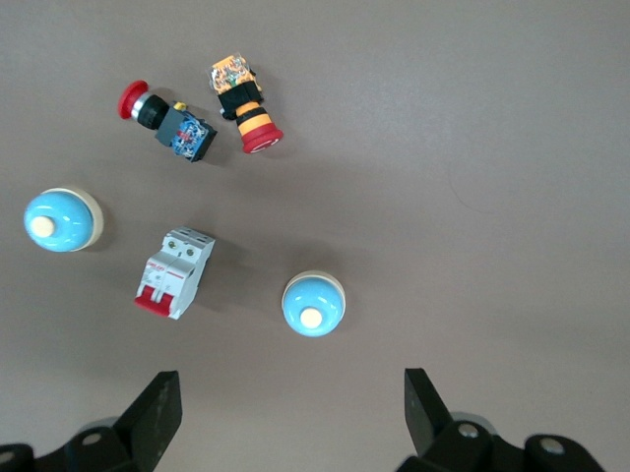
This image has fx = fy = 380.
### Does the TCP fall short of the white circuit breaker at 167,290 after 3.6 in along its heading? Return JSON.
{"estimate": true}

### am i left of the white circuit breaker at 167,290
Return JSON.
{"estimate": false}

